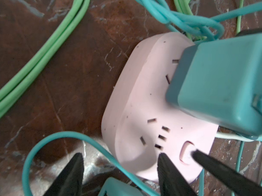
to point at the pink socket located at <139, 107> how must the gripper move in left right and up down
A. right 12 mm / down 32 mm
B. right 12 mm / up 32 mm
B. right 12 mm / up 32 mm
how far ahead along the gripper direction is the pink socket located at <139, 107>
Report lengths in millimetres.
13 mm
